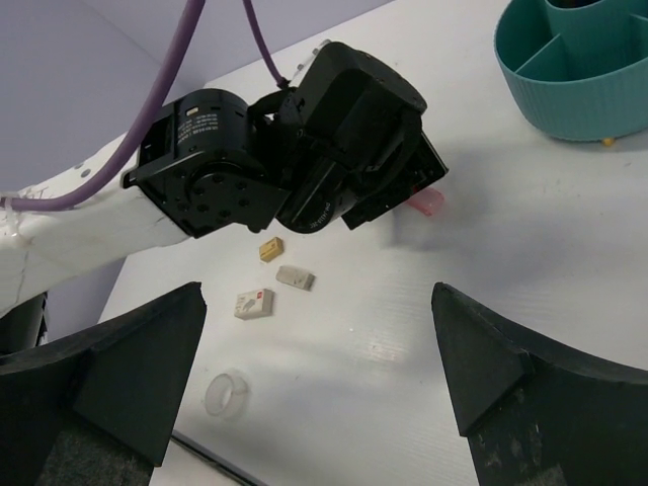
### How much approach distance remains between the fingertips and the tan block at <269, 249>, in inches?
For the fingertips to be even with the tan block at <269, 249>, the arm must advance 10.0 in.

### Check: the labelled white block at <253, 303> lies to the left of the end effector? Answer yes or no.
Yes

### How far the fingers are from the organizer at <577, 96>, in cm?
The distance from the fingertips to the organizer at <577, 96> is 26.4 cm.

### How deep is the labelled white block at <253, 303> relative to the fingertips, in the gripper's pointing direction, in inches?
Ignoring sideways offset, the labelled white block at <253, 303> is ahead of the fingertips along the gripper's axis by 7.1 in.

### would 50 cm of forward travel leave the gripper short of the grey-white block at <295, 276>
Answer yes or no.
No

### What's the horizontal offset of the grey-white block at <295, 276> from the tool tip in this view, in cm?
The arm's lateral step to align the jaws with the grey-white block at <295, 276> is 4.2 cm left.

